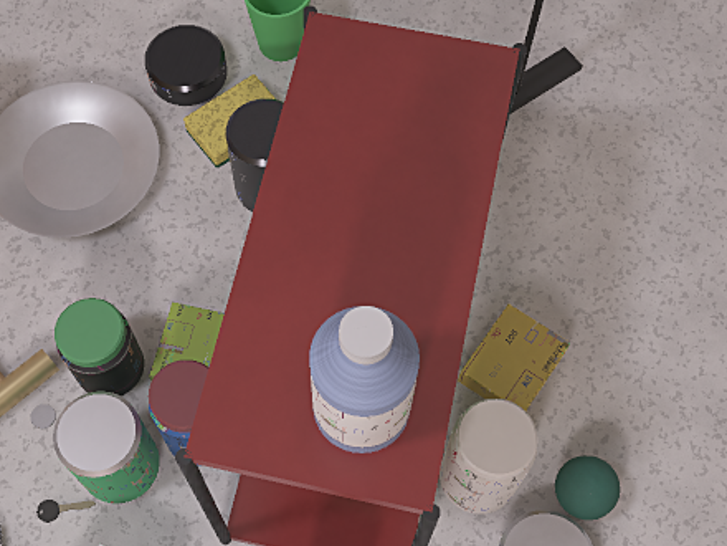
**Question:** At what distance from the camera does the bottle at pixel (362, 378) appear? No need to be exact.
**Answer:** Somewhere near 618 millimeters.

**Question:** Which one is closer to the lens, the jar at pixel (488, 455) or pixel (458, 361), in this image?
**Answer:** Pixel (458, 361) sits closer.

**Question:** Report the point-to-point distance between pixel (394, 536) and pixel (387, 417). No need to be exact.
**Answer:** Around 347 millimeters.

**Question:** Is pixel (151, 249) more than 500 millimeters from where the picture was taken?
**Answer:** Yep.

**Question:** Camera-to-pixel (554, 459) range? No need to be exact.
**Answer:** About 1014 millimeters.

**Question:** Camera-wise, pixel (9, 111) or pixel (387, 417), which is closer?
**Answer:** Pixel (387, 417) sits closer.

